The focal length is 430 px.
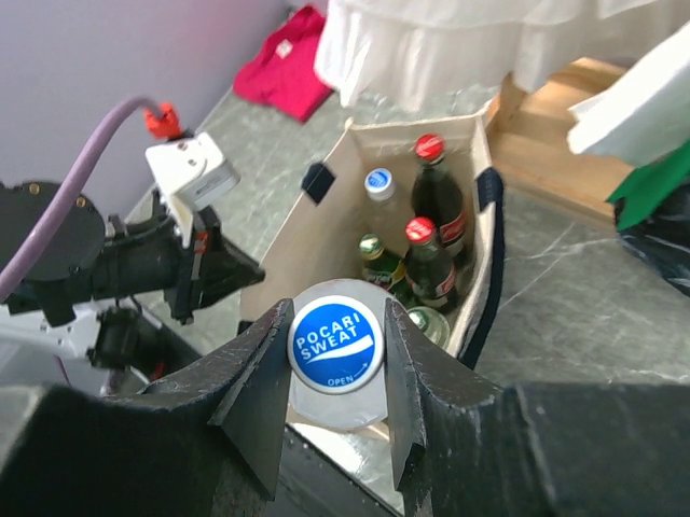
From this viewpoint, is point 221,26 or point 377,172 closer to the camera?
point 377,172

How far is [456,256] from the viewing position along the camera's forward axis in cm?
56.3

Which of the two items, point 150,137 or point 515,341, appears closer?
point 515,341

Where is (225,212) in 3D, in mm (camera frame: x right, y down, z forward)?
(-236, -81, 786)

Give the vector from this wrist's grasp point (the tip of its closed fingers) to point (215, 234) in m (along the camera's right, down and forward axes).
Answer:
(-0.102, -0.036, 0.181)

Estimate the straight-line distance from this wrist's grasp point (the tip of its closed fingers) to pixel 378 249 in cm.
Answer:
32.9

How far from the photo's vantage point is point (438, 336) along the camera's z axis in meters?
0.47

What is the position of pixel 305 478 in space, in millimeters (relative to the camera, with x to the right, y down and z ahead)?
(-65, 304, 574)

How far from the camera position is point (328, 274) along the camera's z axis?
0.54 meters

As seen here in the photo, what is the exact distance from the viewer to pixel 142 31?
755 mm

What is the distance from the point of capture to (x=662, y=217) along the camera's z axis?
1.463ft

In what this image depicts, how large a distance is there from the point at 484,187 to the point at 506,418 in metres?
0.38

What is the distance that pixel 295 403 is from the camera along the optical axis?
13.4 cm

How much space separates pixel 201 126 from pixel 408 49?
0.60 metres

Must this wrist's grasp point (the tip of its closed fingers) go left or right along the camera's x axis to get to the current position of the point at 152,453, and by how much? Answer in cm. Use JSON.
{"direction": "left", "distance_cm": 2.0}

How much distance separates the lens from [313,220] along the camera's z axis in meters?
0.47

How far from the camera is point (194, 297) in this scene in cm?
35.2

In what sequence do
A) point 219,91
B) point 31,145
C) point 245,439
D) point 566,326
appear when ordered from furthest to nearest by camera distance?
point 219,91 > point 31,145 > point 566,326 > point 245,439

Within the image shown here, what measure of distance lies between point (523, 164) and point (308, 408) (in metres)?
0.63

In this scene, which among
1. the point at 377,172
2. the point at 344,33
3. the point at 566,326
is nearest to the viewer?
the point at 344,33

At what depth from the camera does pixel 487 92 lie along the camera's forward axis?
73.7cm

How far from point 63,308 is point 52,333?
1.046ft

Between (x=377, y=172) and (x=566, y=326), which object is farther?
(x=566, y=326)

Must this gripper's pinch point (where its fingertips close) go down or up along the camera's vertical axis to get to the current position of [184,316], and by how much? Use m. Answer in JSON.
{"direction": "down", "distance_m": 0.031}

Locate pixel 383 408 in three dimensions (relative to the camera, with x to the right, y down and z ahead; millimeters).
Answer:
(10, 49, 135)

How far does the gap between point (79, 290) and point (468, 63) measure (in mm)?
447

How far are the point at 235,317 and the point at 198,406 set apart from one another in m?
0.67
